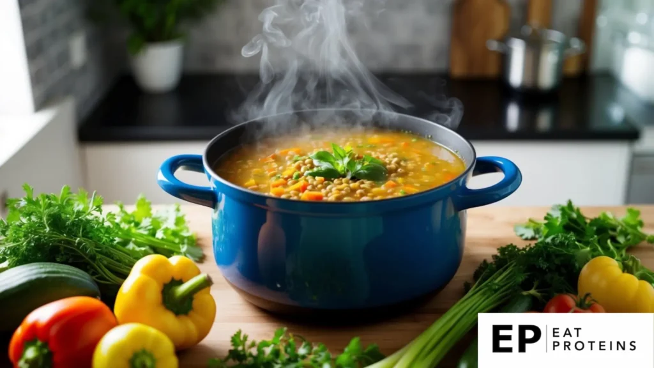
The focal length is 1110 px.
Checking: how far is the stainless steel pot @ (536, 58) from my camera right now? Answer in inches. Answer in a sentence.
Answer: In this image, the depth of the stainless steel pot @ (536, 58) is roughly 112.1 inches.
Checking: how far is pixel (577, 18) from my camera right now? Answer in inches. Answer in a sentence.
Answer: In this image, the depth of pixel (577, 18) is roughly 124.0 inches.
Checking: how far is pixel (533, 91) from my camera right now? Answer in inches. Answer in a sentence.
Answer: In this image, the depth of pixel (533, 91) is roughly 114.0 inches.
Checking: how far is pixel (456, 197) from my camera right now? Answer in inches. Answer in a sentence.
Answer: In this image, the depth of pixel (456, 197) is roughly 59.3 inches.
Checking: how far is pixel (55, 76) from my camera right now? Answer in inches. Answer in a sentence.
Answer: In this image, the depth of pixel (55, 76) is roughly 102.1 inches.
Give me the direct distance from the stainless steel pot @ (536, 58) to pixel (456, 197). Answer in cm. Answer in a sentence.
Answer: The vector from the stainless steel pot @ (536, 58) to pixel (456, 197) has a length of 143.1 centimeters.
